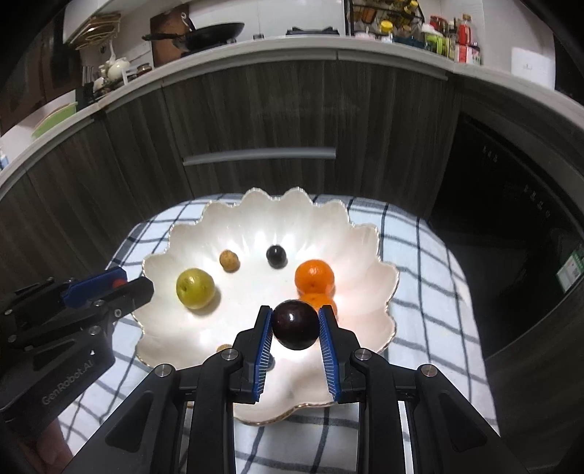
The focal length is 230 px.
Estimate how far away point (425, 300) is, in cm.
24.7
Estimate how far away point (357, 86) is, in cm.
52.1
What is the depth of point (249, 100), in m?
0.59
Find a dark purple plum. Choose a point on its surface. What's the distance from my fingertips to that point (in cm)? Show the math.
Where the fingertips would meet: at (297, 313), depth ≈ 12.9 cm
Dark purple plum: at (295, 324), depth ≈ 10.8 cm
Ahead = object depth - fingertip depth = 10.8 - 12.9 = -2.1 cm
Right of the fingertips ≈ -0.1 cm
Down from the fingertips ≈ 0.0 cm
Total distance = √(ahead² + right² + down²) = √((-2.1)² + (-0.1)² + 0.0²) = 2.1 cm
